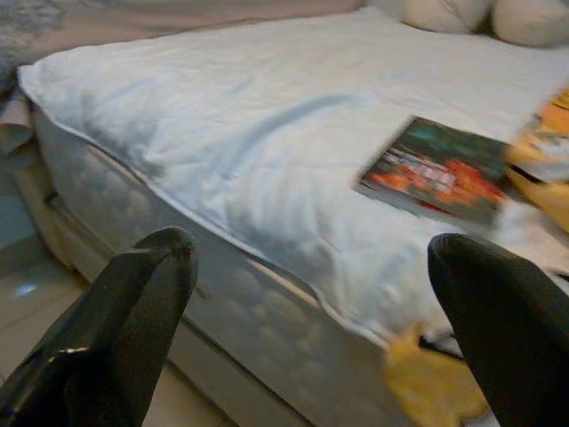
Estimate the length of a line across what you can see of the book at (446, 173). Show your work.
True size ≈ 13.6 cm
Edge pixels: (379, 153), (502, 190)
Size in pixels = √((502 - 379)² + (190 - 153)²) = 128 px
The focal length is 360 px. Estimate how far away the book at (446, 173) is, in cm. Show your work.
Distance = focal length × true size / size in pixels = 360 × 13.6 / 128 = 38.2 cm
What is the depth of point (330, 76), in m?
0.660
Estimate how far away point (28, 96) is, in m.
0.684
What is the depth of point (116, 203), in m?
0.612
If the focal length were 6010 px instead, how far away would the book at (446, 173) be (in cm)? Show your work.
Distance = focal length × true size / size in pixels = 6010 × 13.6 / 128 = 638.6 cm
